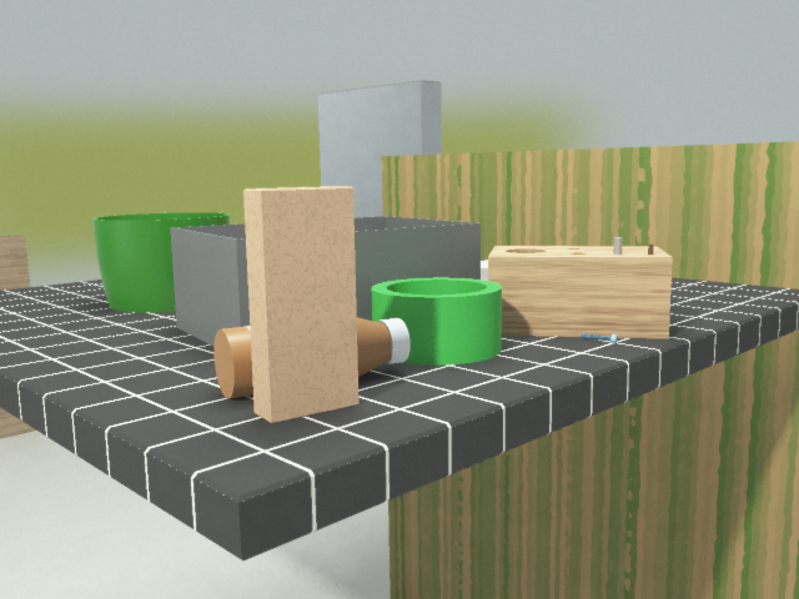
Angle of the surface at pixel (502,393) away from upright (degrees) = 90
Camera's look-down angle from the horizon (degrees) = 10
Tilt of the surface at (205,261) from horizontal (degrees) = 90
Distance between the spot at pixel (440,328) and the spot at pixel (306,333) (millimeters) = 137
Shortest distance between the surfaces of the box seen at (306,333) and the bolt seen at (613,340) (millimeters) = 230
